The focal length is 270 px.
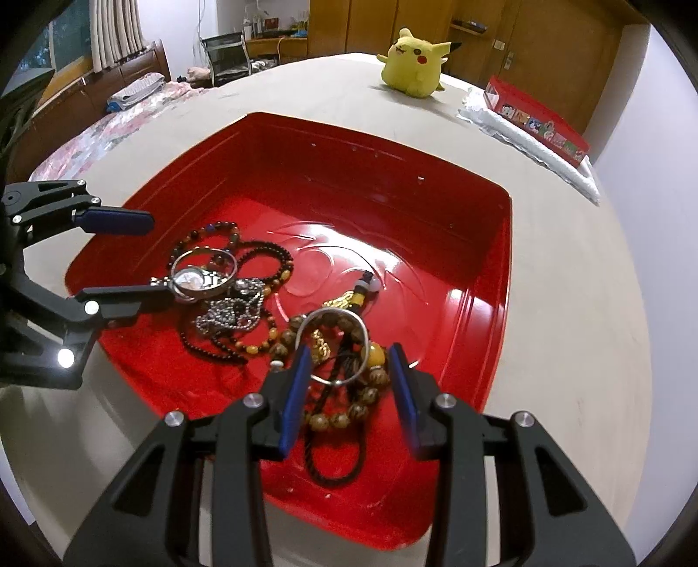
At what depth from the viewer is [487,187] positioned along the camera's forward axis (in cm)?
17.3

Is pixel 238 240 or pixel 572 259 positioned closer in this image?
pixel 238 240

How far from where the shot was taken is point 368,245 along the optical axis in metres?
0.22

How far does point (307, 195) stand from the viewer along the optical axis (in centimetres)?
24.1

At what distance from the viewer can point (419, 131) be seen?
351 mm

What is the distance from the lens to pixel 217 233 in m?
0.21

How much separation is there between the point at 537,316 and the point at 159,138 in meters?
0.58

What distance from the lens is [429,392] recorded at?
86 millimetres

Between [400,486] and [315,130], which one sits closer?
[400,486]

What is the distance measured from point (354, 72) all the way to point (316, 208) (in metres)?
0.58

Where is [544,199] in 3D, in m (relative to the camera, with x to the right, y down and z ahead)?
(0.290, -0.130, 0.306)

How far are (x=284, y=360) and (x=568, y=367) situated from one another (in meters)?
0.24

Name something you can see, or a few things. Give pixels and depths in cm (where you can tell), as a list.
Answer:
- gold charm [321,345]: 15.9 cm
- black cord [336,462]

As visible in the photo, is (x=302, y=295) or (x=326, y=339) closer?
(x=326, y=339)

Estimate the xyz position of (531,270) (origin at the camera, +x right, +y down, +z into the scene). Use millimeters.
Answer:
(181, -16, 224)

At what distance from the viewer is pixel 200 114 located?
35.7cm

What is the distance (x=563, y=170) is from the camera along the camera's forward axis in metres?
0.37

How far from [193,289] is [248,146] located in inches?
6.18
